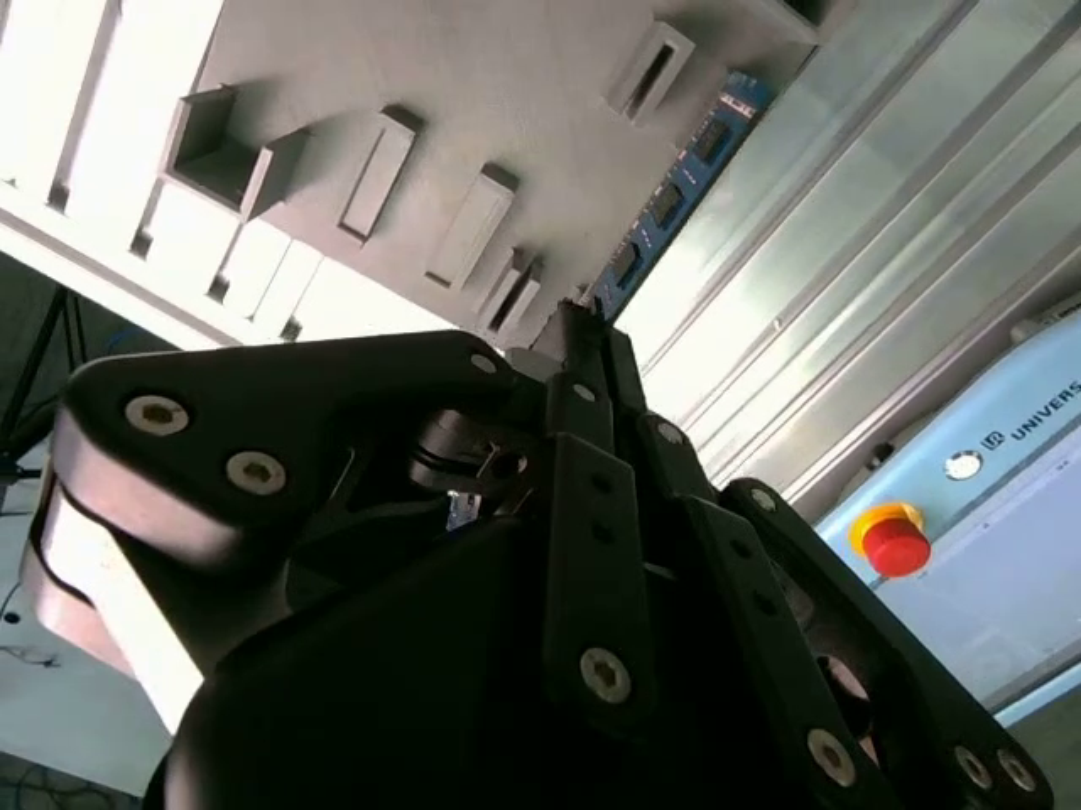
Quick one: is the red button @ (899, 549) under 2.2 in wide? yes
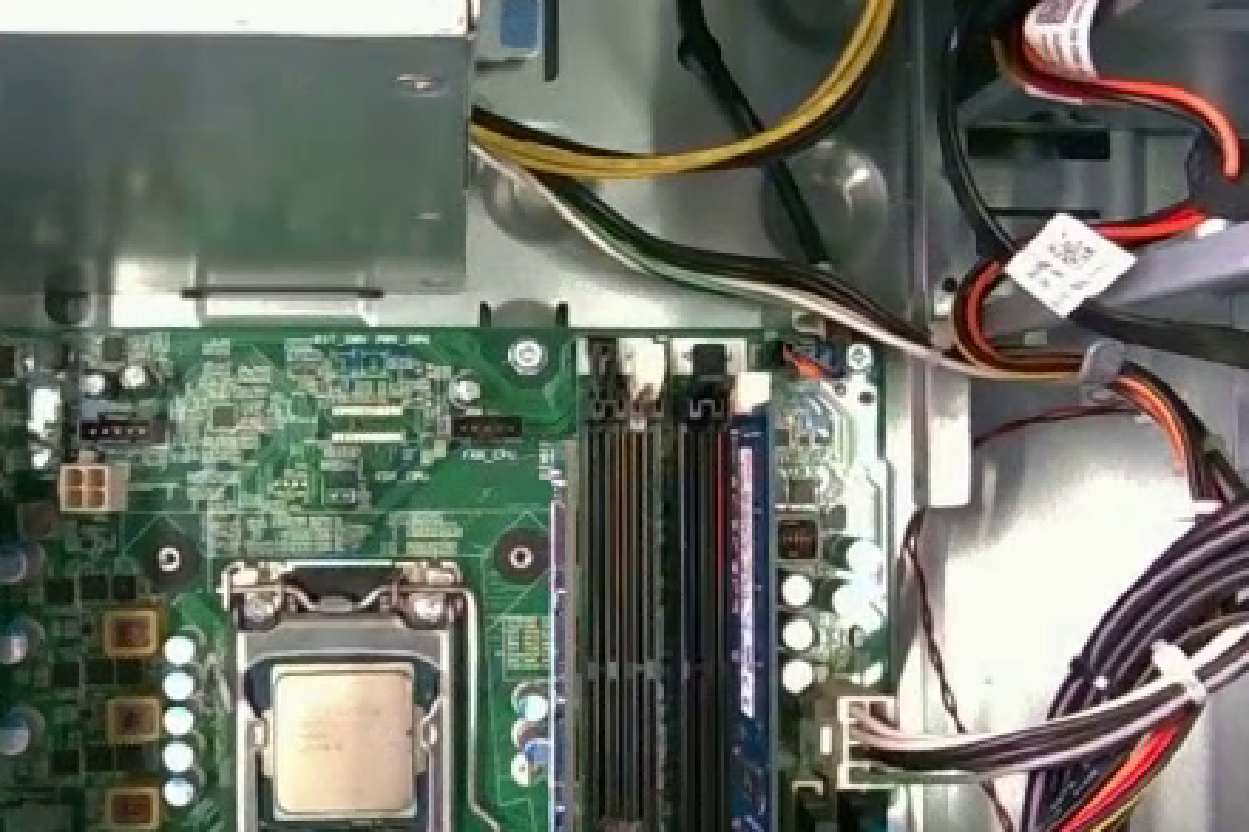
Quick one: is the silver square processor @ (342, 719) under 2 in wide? yes
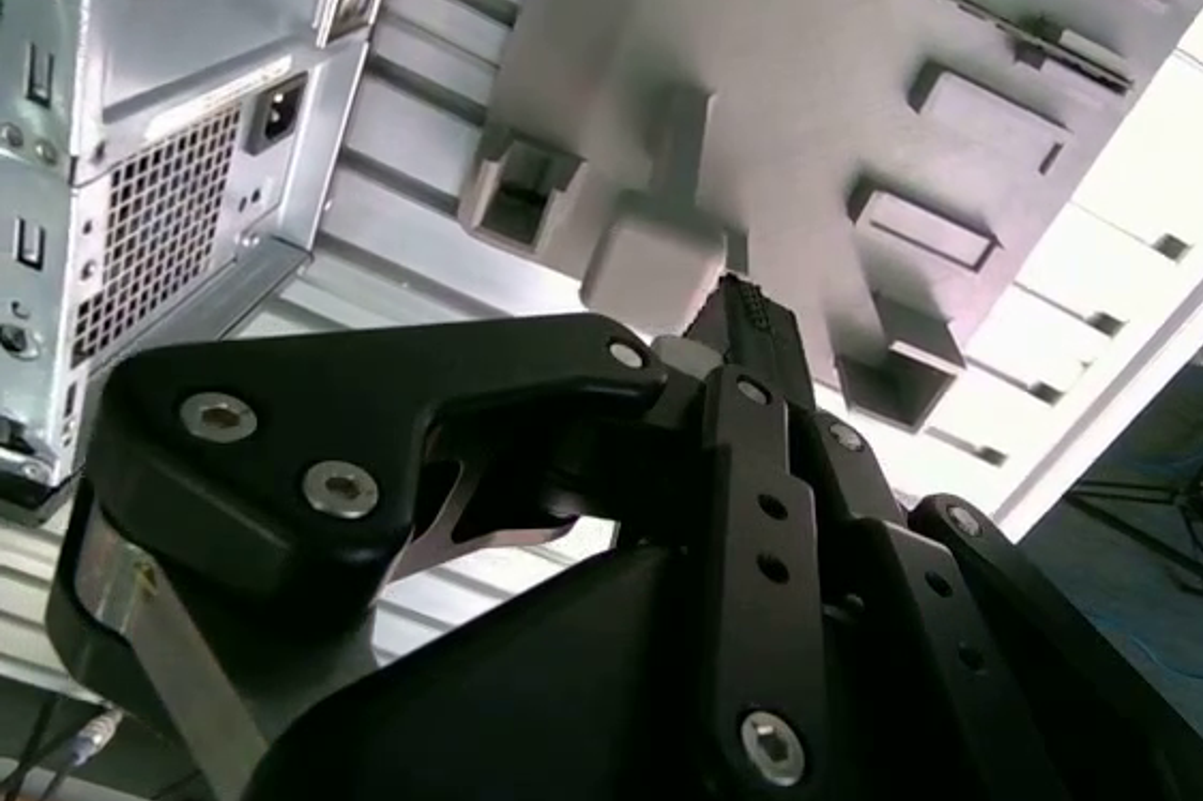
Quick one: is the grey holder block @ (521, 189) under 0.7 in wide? no
